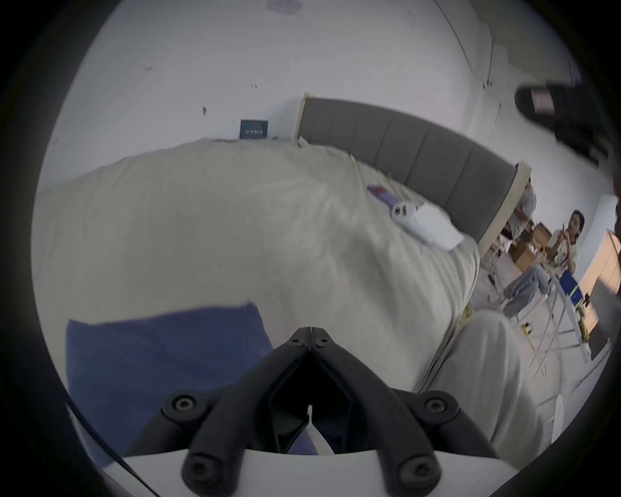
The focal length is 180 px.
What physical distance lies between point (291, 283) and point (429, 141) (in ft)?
2.045

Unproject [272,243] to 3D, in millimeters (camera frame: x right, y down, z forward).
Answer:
(-60, -9, 276)

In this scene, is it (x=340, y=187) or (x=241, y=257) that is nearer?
(x=241, y=257)

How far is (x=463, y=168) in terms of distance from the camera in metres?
0.395

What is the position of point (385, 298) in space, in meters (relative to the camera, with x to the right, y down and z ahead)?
(0.107, 0.072, 0.247)

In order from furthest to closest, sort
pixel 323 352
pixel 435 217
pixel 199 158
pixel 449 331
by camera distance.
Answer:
pixel 199 158, pixel 435 217, pixel 449 331, pixel 323 352

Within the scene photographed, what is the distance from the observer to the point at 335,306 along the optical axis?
221mm

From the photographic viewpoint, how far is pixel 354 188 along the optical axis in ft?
1.652

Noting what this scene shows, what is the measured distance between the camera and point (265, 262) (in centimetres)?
24.6

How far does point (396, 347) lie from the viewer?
0.198 metres

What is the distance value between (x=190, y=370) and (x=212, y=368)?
2.3 centimetres

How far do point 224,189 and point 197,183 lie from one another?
3.19 inches

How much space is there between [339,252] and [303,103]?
43.14 inches

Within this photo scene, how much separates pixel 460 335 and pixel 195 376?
369 mm

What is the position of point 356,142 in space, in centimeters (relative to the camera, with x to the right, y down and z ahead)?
(19.7, -46.4, 70.0)

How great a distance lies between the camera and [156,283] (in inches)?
6.80

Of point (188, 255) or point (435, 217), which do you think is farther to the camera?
point (435, 217)

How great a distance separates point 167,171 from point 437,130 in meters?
0.844

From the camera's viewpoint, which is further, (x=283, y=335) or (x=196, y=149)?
(x=196, y=149)

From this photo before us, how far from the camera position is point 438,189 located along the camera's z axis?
48.6 cm

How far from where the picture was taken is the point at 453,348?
21.0 centimetres

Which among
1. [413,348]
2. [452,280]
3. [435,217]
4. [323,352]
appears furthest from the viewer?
[435,217]

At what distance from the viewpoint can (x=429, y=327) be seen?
0.227 m
